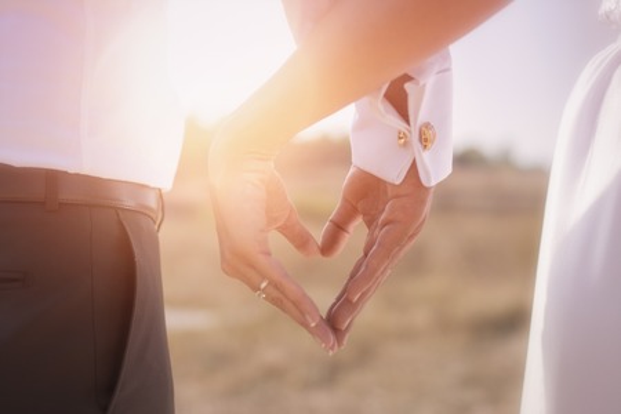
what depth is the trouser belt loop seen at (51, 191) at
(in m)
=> 1.461 meters
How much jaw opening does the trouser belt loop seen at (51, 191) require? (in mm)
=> 12 millimeters
